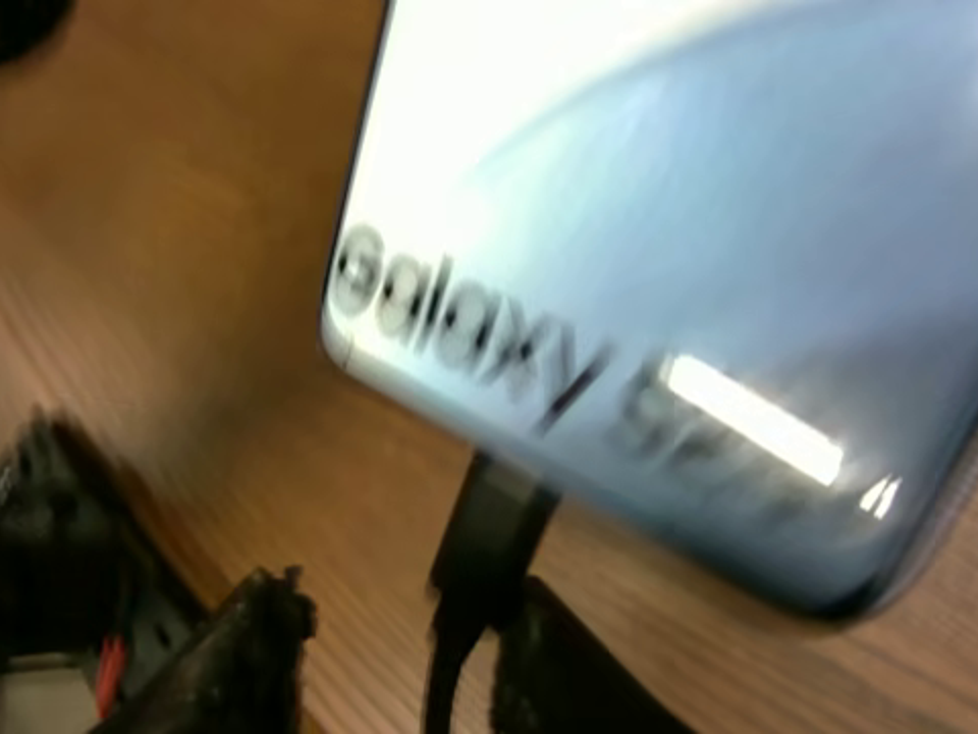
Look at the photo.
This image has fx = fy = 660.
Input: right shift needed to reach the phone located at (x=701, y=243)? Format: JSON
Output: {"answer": true}
